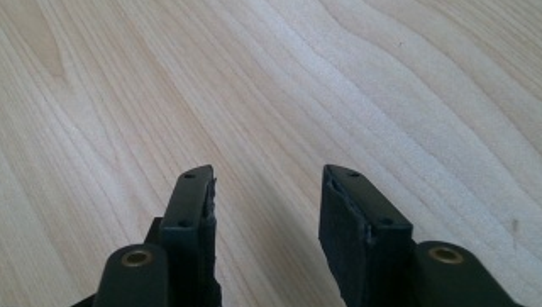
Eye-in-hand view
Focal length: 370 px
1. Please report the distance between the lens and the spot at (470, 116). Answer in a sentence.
The distance between the lens and the spot at (470, 116) is 5.6 inches.
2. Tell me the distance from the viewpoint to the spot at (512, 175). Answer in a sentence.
The z-distance from the camera to the spot at (512, 175) is 5.3 inches.
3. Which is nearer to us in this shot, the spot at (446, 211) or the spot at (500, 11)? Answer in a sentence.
Comparing how far the spot at (446, 211) and the spot at (500, 11) are from the camera, the nearer is the spot at (446, 211).
